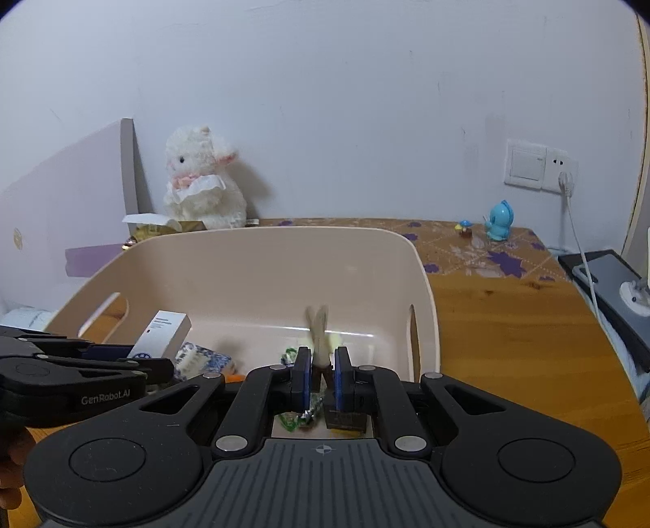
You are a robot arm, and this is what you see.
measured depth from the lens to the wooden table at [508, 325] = 31.3 centimetres.
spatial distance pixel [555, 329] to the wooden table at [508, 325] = 7.0 centimetres.
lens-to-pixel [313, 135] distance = 52.0 centimetres.
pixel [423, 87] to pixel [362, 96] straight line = 11.1 centimetres.
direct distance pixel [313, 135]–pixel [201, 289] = 36.3 centimetres.
